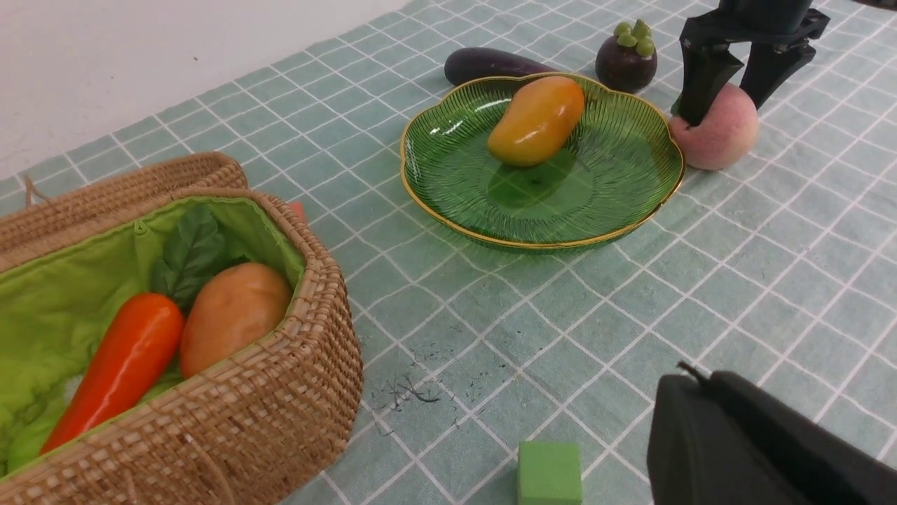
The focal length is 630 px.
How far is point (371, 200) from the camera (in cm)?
54.0
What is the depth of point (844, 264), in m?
0.475
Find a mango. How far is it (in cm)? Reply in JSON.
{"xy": [534, 128], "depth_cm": 53.3}
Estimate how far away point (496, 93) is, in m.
0.597
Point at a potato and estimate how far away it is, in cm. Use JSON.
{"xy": [241, 304], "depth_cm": 35.7}
